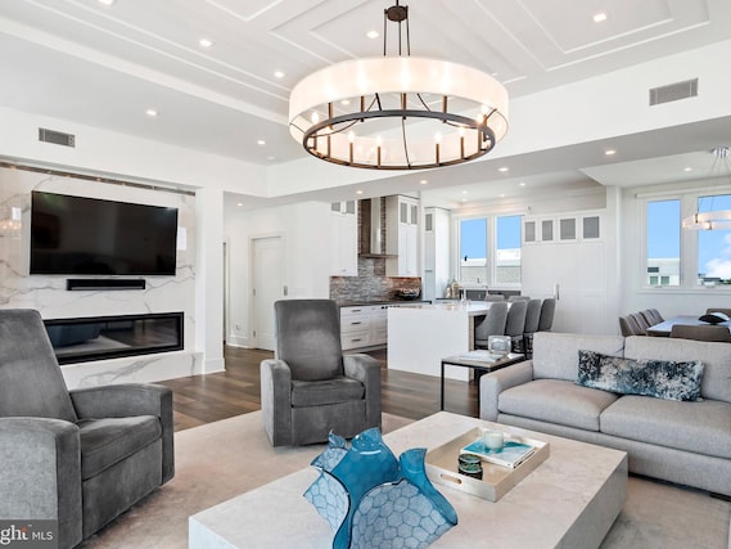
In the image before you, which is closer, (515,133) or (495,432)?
(495,432)

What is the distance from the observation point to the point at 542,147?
4.26 meters

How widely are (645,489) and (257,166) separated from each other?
5.99 metres

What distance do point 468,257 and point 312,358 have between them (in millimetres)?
7240

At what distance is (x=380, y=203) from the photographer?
916cm

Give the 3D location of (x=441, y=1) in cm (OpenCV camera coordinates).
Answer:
(49, -174, 298)

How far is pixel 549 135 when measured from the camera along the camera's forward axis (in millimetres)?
4229

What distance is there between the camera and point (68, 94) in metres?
4.26

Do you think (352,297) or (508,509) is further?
(352,297)

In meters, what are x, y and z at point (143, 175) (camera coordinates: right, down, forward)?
(-2.63, -1.17, 5.63)

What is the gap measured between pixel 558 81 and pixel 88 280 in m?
5.24

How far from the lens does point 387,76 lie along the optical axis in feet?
6.94

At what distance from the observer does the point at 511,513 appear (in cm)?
175

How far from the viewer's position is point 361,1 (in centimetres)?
298

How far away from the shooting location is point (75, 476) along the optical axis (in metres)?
2.06

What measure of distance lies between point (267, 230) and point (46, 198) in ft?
11.4

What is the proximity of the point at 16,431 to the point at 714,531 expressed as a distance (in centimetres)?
319

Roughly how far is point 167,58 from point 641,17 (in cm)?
351

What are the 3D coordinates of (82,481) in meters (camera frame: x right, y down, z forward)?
(-1.27, 0.93, 2.15)

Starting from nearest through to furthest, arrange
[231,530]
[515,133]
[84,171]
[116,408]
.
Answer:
[231,530], [116,408], [515,133], [84,171]

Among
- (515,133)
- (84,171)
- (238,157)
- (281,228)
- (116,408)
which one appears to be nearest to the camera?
(116,408)

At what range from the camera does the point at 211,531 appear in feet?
5.38
